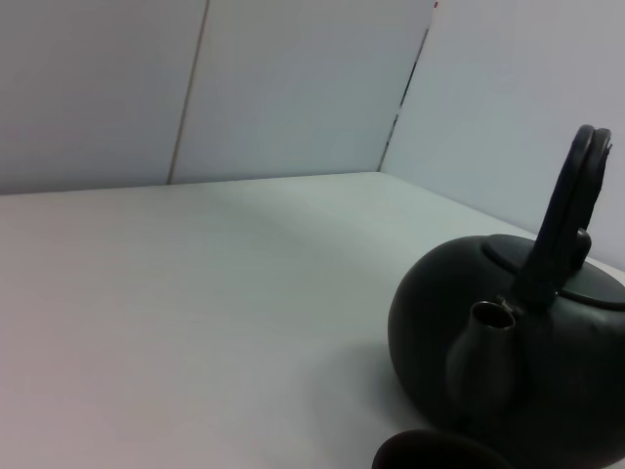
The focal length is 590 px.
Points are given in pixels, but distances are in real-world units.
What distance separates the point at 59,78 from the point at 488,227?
51.3 centimetres

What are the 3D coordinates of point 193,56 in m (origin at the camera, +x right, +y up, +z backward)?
(-0.092, 0.149, -0.494)

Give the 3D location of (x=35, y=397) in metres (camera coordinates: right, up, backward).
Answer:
(-0.107, -0.063, -0.238)

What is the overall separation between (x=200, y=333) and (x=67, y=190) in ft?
0.685

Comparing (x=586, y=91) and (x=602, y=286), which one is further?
(x=586, y=91)

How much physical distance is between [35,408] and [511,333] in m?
0.181

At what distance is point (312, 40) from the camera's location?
60.8 cm

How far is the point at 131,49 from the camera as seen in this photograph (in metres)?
0.445

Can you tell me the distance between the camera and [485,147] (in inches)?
30.60

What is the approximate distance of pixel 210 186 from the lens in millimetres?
564

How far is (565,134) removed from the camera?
72.5cm

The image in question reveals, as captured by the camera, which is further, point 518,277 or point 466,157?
point 466,157

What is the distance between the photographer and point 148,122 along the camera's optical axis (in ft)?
1.599

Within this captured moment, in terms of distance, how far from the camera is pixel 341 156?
2.486 ft

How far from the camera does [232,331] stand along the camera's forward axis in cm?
32.7

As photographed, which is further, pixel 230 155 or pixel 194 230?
pixel 230 155

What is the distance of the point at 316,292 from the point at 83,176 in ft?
0.674

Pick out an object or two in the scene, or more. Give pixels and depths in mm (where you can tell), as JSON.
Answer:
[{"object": "teacup", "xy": [439, 450]}, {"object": "teapot", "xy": [508, 343], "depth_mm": 215}]
